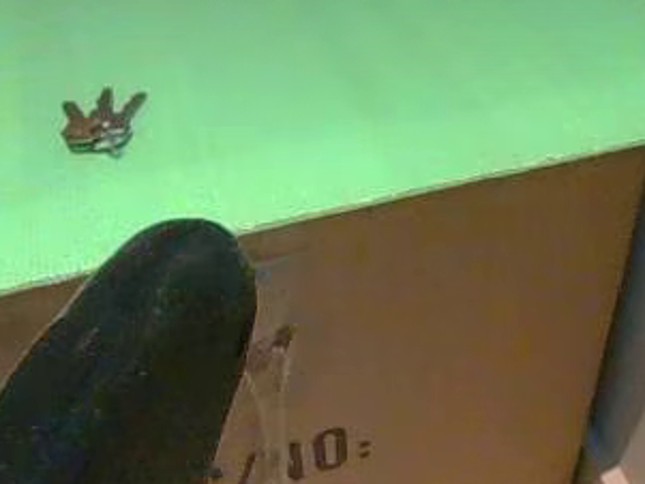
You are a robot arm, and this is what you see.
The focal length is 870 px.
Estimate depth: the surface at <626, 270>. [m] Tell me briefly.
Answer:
Approximately 0.648 metres.
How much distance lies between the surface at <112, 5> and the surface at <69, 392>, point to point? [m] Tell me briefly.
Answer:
The distance is about 0.524 metres.
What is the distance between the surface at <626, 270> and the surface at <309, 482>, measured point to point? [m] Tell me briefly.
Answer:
Straight line: 0.283 metres.
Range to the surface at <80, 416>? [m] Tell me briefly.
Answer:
Approximately 0.069 metres.
